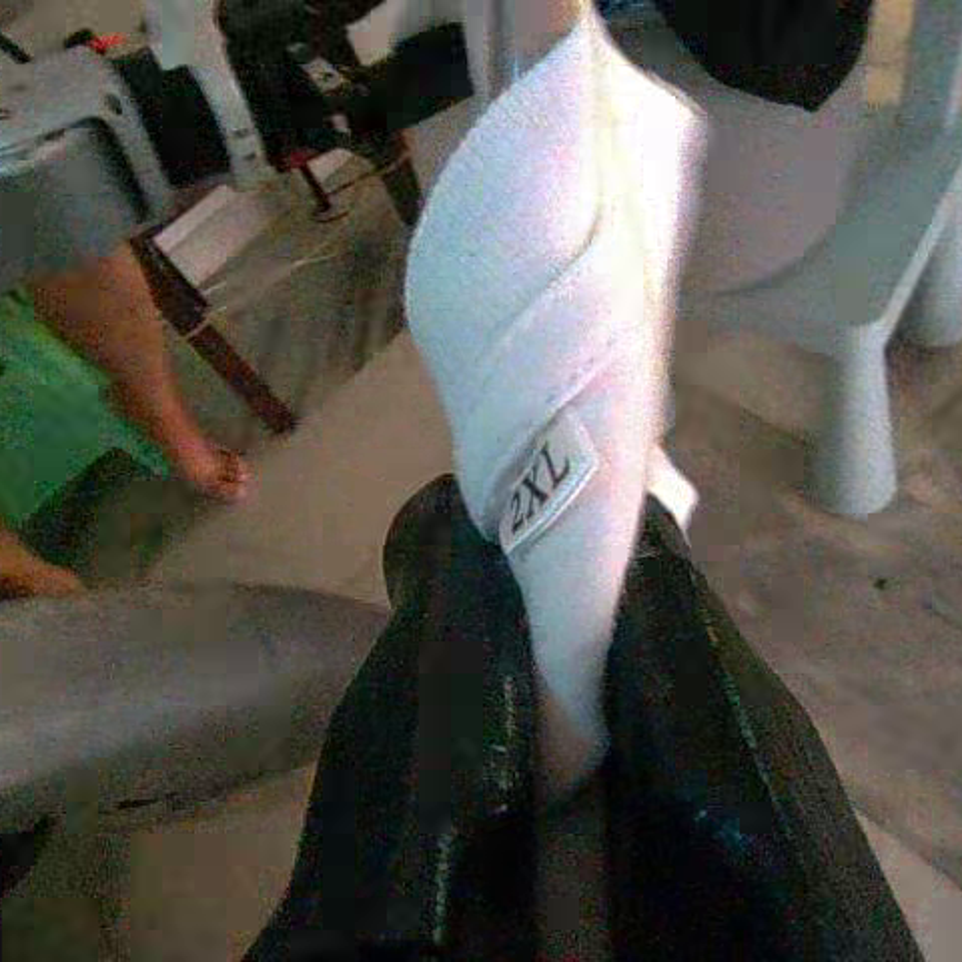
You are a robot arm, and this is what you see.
1. From the gripper camera's point of view, where exactly is the small sewn-in tag? Please answer with x, y, z in mm using the axes x right, y down, z forward.
(6, -1, 67)
